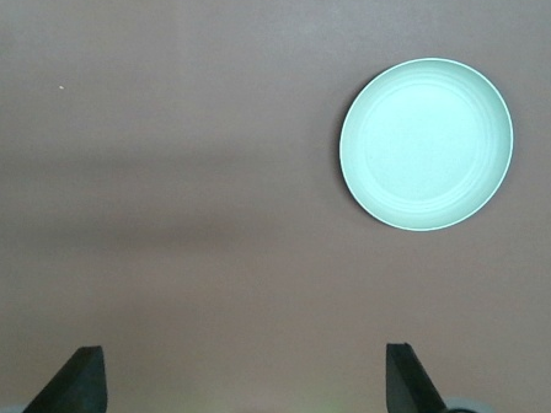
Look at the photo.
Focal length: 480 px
What distance separates the spot at pixel (162, 134) from the camera (cm)?
62.7
The spot at pixel (16, 111) or the spot at pixel (475, 366), which one's closer?
spot at pixel (16, 111)
Report the depth value at the spot at pixel (498, 188). Answer in cm.
64.3
For this image, determine the depth of the spot at pixel (424, 97). Answer in cm.
60.8
